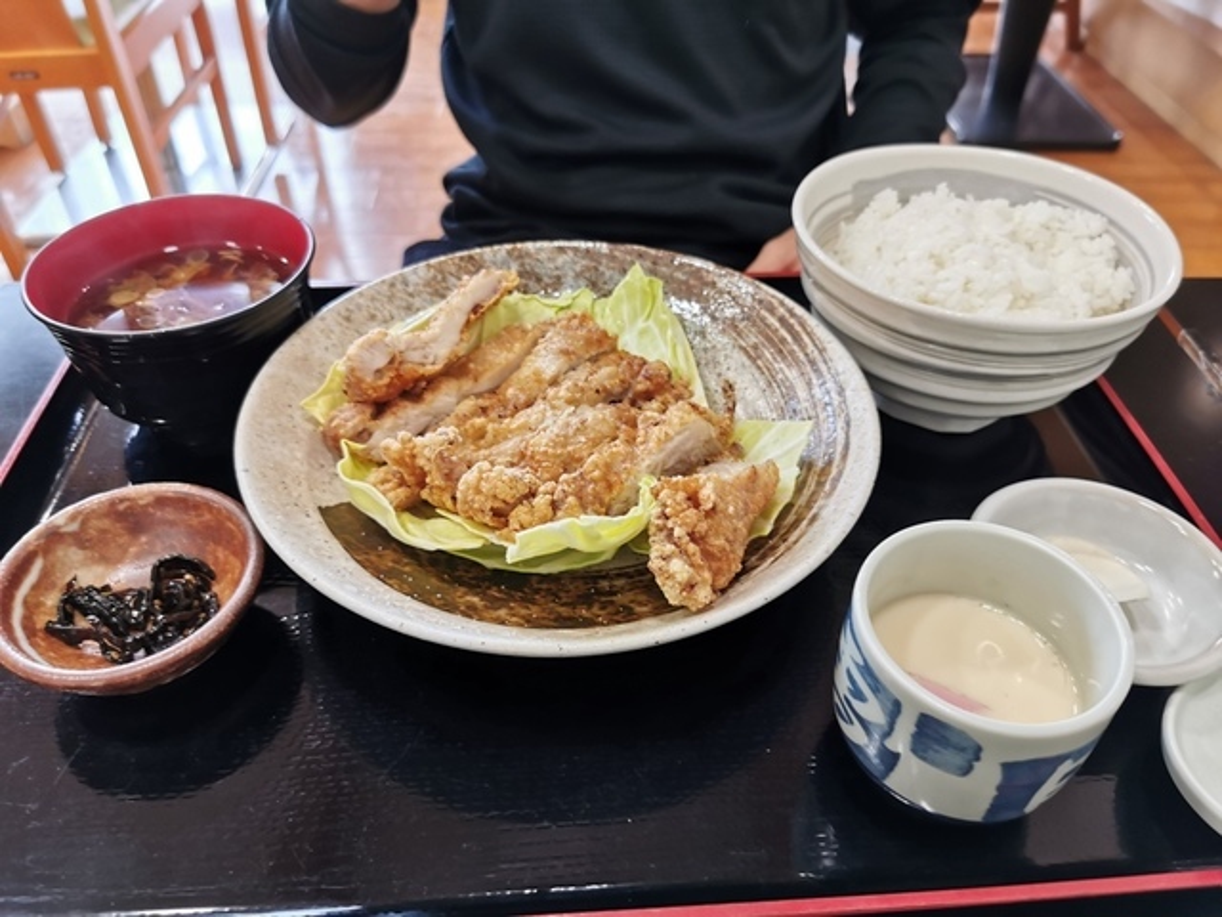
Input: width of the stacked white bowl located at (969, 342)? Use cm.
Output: 14.3
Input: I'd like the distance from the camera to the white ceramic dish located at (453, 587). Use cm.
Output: 47.6
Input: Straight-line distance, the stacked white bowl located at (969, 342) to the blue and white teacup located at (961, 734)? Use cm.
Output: 17.5
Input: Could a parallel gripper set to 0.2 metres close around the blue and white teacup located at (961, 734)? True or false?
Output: true
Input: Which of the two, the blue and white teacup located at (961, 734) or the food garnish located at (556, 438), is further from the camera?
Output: food garnish
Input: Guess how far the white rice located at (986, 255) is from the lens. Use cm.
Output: 54.7
